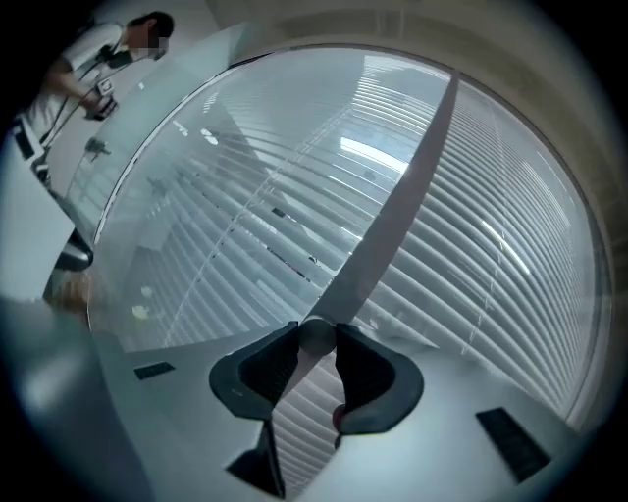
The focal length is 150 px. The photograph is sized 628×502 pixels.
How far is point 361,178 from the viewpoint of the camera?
17.0cm

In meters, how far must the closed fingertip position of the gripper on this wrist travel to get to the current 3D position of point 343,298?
0.04

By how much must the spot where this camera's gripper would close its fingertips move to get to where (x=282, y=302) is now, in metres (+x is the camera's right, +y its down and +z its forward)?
(-0.028, 0.002, 0.042)

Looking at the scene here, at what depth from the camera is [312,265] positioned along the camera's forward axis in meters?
0.15

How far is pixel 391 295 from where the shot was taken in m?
0.13

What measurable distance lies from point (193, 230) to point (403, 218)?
292mm

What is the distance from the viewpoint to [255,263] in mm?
167

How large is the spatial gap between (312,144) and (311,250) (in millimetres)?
169

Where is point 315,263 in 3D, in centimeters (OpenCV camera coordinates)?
(0.0, 1.4, 15.4)

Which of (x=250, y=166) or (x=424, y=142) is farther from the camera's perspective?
(x=250, y=166)

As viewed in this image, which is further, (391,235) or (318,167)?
(318,167)

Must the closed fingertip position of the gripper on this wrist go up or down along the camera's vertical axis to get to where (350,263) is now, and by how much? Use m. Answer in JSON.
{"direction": "up", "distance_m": 0.041}

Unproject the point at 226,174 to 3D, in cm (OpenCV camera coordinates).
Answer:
(-15.5, -13.2, 21.9)

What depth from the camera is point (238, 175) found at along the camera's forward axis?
0.694 ft

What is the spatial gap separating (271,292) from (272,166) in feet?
0.59

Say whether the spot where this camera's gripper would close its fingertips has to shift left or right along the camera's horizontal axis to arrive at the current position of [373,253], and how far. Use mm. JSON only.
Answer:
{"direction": "right", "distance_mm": 59}

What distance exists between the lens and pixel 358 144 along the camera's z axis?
0.19 m

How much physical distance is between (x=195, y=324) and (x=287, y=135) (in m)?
0.33

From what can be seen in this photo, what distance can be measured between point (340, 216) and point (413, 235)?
0.08 meters

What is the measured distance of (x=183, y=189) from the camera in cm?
23.7

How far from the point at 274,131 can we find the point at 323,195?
0.604ft

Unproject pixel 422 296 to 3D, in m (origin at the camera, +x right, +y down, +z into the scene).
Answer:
(0.105, 0.046, 0.123)

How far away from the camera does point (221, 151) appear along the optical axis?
0.24 metres

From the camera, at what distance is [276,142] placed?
0.22 meters

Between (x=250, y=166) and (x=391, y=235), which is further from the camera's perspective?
(x=250, y=166)
